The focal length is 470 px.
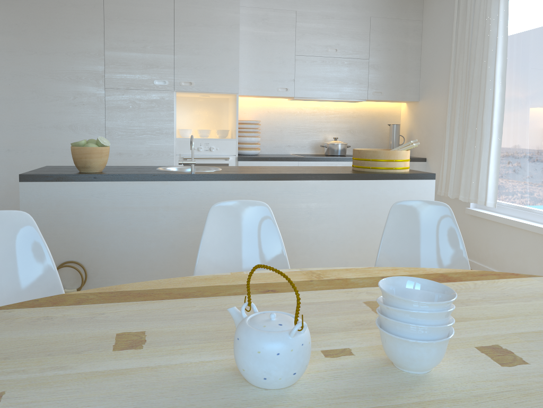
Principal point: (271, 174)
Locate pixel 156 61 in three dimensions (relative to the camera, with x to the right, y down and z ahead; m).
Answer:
(-1.04, -1.02, 4.24)

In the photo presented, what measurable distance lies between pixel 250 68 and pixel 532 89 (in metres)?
2.47

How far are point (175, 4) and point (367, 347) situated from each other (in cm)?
389

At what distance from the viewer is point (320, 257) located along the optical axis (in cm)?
284

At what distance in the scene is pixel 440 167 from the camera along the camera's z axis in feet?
15.4

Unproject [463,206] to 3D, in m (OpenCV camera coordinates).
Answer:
(1.77, 0.30, 4.34)

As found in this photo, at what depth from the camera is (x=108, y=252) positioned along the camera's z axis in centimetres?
255

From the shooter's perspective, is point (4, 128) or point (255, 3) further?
point (255, 3)

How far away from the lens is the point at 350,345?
3.38 ft

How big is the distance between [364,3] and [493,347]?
4389mm

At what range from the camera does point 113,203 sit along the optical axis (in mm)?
2537

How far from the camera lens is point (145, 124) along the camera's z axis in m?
4.27

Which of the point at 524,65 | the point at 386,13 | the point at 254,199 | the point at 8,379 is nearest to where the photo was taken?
the point at 8,379

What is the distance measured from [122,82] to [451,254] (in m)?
3.23

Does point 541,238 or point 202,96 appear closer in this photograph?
point 541,238

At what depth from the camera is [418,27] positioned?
5.00 meters

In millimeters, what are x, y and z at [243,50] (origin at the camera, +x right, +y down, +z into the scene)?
(-278, -1211, 4605)

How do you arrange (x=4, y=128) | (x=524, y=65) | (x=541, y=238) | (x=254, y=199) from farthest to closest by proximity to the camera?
(x=4, y=128), (x=524, y=65), (x=541, y=238), (x=254, y=199)

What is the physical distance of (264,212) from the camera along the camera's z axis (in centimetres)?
200

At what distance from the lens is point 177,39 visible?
426 cm

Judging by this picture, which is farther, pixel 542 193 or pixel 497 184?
pixel 497 184

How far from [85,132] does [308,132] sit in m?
2.32

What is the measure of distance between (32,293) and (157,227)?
0.97 m
